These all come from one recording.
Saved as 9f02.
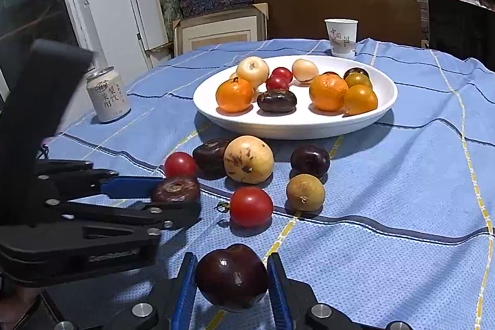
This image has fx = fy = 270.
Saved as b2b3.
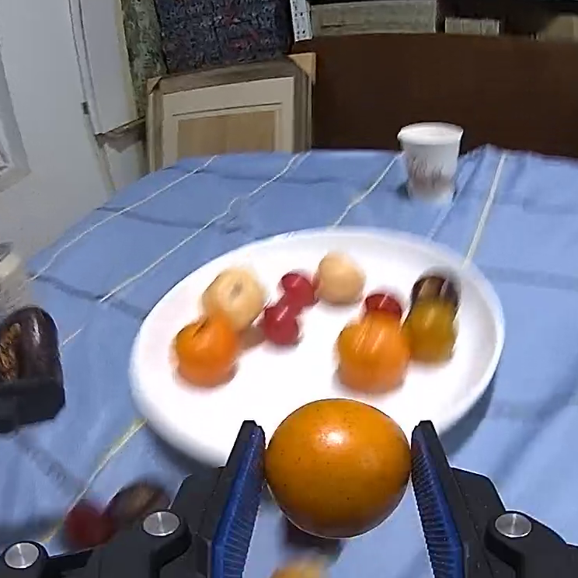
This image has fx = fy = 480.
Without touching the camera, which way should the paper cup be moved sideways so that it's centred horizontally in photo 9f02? left
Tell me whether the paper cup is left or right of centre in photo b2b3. right
